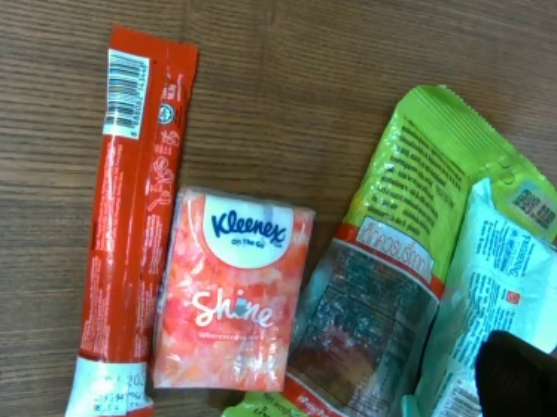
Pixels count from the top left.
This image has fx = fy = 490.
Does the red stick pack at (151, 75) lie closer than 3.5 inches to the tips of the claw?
No

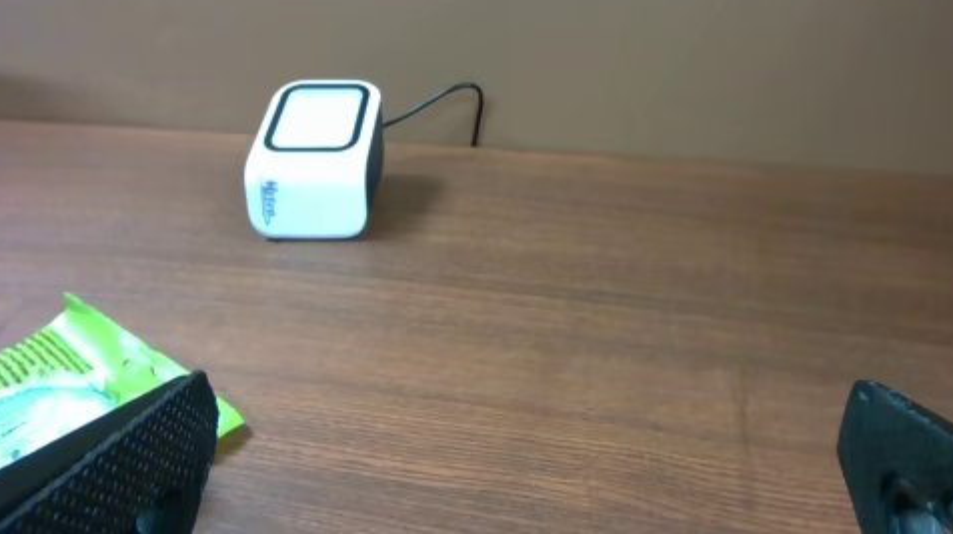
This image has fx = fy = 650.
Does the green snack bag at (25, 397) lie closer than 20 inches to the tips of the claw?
Yes

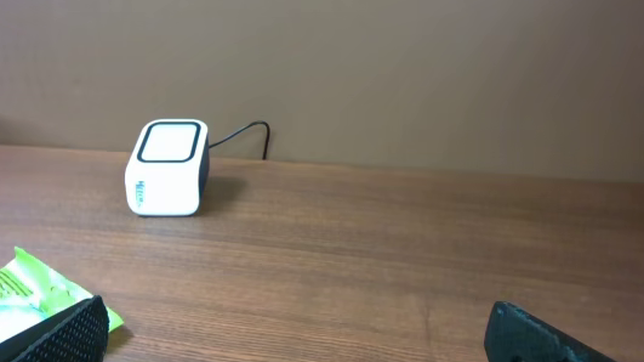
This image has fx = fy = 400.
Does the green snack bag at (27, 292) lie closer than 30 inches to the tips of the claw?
Yes

